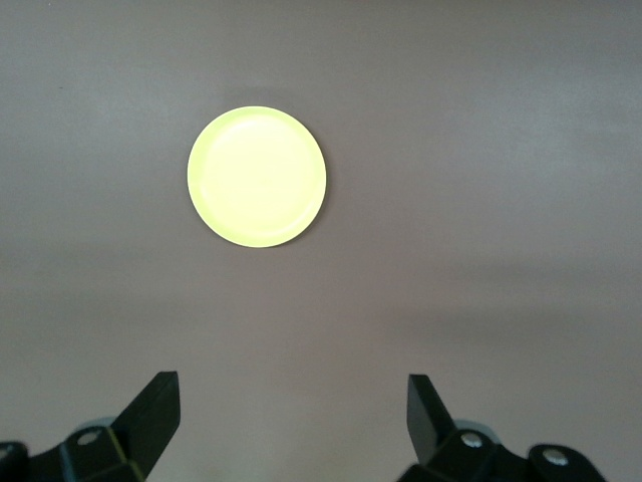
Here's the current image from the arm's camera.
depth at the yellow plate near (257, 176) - 21 in.
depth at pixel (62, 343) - 23 in.
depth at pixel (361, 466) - 24 in.
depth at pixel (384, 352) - 23 in.
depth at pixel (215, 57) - 20 in.
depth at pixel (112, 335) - 23 in.
